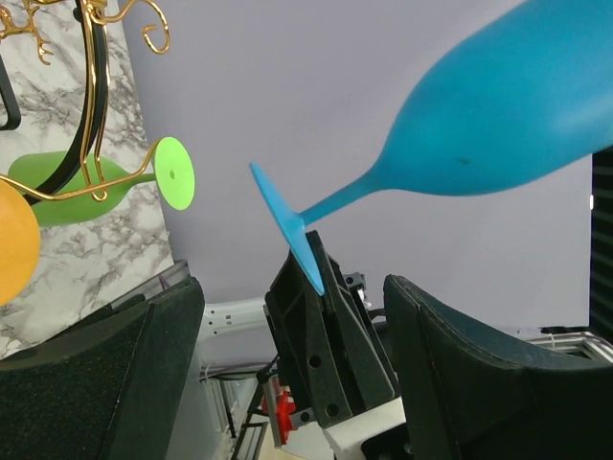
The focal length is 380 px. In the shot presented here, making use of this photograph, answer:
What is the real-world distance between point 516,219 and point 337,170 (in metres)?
0.402

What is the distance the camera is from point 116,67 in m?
0.751

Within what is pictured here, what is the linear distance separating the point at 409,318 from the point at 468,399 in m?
0.041

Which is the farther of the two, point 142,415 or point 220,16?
point 220,16

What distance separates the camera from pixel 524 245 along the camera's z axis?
0.816 meters

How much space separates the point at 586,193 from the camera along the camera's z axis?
0.772m

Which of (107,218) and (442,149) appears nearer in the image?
(442,149)

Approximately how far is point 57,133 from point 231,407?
2.866ft

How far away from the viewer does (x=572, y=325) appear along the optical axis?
0.842 metres

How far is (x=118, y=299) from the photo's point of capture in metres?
0.678

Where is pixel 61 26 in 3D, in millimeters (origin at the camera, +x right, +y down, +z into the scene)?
(-412, -346, 616)

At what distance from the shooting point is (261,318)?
62.9cm

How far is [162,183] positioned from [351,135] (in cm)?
53.7

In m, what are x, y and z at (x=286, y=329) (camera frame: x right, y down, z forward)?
(-0.016, 0.065, 0.258)

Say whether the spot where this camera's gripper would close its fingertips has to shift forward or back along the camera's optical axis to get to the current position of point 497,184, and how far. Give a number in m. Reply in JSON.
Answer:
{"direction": "forward", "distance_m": 0.024}

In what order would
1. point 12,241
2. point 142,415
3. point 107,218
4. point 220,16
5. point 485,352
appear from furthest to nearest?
point 220,16
point 107,218
point 12,241
point 142,415
point 485,352

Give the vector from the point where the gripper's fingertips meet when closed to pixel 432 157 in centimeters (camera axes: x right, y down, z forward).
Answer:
(6.3, -5.3, 2.0)

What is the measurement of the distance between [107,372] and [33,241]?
0.194 metres

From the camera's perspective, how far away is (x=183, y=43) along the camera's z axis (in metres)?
0.831

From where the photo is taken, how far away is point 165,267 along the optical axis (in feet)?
2.794

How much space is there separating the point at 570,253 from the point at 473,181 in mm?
805

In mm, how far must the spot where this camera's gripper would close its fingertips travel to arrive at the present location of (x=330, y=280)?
77

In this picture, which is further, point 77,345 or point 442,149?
point 442,149

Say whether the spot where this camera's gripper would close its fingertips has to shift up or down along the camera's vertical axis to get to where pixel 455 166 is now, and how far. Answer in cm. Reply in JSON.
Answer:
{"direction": "up", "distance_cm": 4.9}

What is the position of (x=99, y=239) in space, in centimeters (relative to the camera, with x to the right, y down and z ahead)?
(-36.5, 0.7, 64.5)

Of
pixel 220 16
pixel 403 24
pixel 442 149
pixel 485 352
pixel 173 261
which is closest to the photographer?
pixel 485 352

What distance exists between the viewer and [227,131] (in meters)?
0.855
